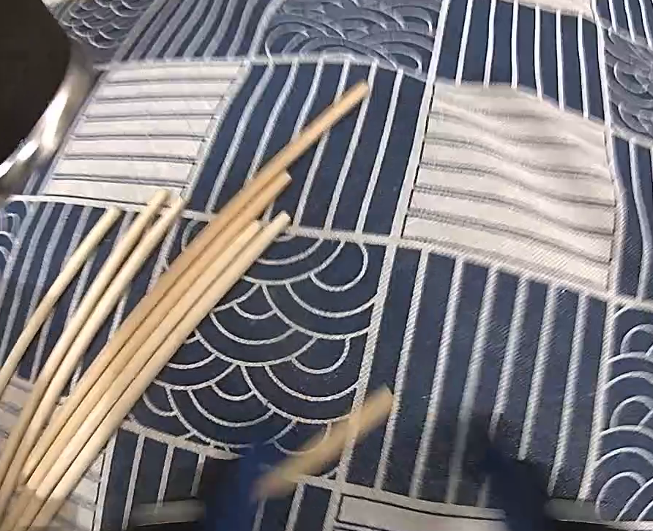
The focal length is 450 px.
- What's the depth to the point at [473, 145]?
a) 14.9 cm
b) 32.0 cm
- a
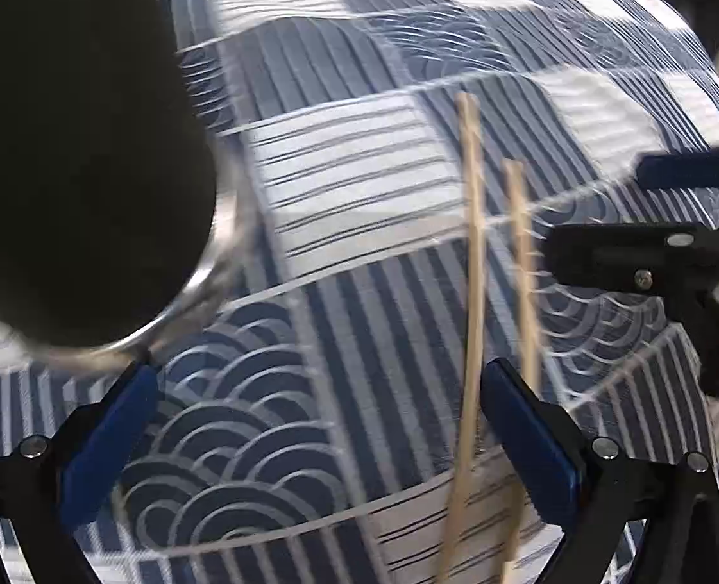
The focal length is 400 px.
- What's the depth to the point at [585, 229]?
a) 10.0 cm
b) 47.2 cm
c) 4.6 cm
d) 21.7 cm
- a
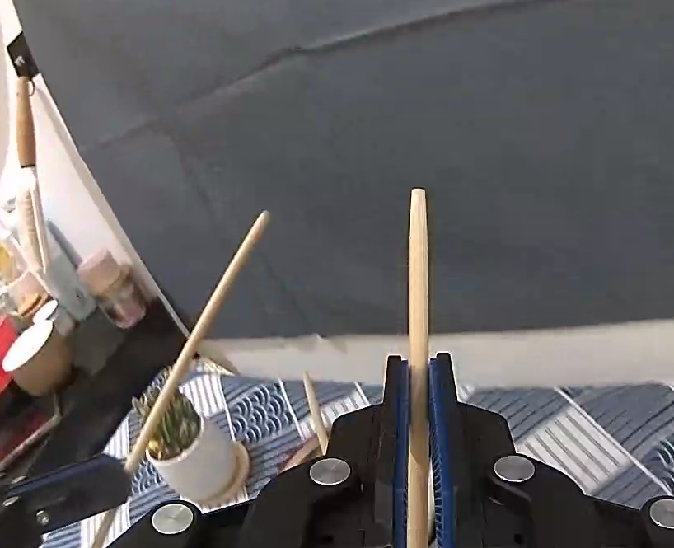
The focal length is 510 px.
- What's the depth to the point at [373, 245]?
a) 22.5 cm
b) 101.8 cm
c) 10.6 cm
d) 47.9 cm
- d
